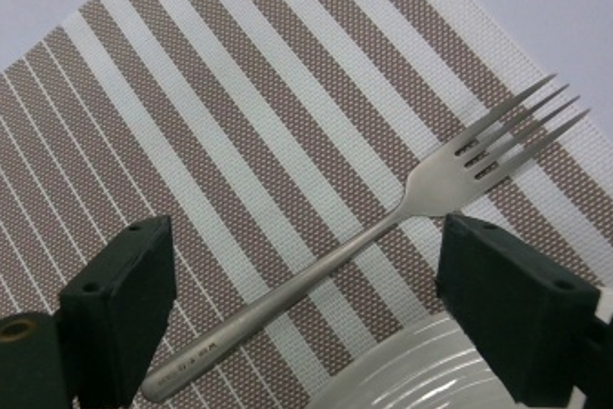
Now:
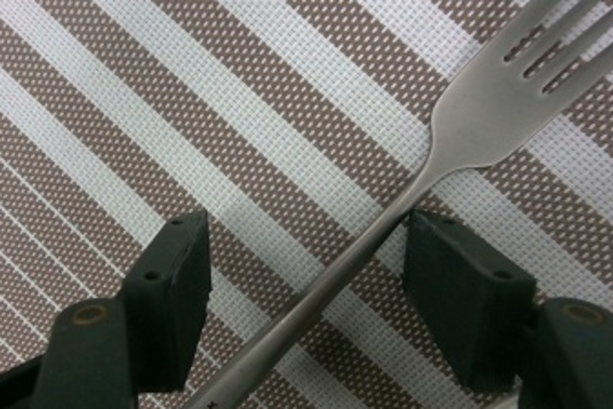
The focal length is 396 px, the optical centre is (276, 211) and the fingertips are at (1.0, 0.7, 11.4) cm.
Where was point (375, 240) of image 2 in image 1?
[354, 250]
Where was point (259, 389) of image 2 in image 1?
[245, 347]
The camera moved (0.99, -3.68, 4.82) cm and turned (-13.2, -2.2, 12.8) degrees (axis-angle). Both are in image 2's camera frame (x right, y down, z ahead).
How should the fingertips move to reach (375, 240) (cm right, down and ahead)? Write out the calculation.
Match in image 1: (354, 250)
Lens distortion: small
Without the rotation = (354, 250) rotated by (13.2, 2.2, -12.8) degrees = (367, 139)
Disparity in y = 139 - 240 = -101 px
Pixels from centre = 139 - 211 = -72 px
Depth = (focal length * move down - pixels from centre * move ahead) / disparity = (396 * (-3.68) - (-72) * 4.82) / (-101) = (-1457.28 - (-347.04)) / (-101) = -1110.24 / (-101) = 11.0 cm
Right of the camera = (x - centre x) * depth / focal length = (375 - 276) * 11.0 / 396 = 2.8 cm
Down from the camera = (y - centre y) * depth / focal length = (240 - 211) * 11.0 / 396 = 0.8 cm
From the fingertips = (right, down, depth) - fingertips = (2.8, 0.8, 11.0) - (1.0, 0.7, 11.4) = (1.8, 0.1, -0.4) cm
Between the fingers? yes
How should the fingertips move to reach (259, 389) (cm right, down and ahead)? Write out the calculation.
Match in image 1: (245, 347)
Lens distortion: small
Without the rotation = (245, 347) rotated by (13.2, 2.2, -12.8) degrees = (281, 253)
Disparity in y = 253 - 389 = -136 px
Pixels from centre = 253 - 211 = 42 px
Depth = (focal length * move down - pixels from centre * move ahead) / disparity = (396 * (-3.68) - 42 * 4.82) / (-136) = (-1457.28 - 202.44) / (-136) = -1659.72 / (-136) = 12.2 cm
Right of the camera = (x - centre x) * depth / focal length = (259 - 276) * 12.2 / 396 = -0.5 cm
Down from the camera = (y - centre y) * depth / focal length = (389 - 211) * 12.2 / 396 = 5.5 cm
From the fingertips = (right, down, depth) - fingertips = (-0.5, 5.5, 12.2) - (1.0, 0.7, 11.4) = (-1.5, 4.8, 0.8) cm
Between the fingers? no
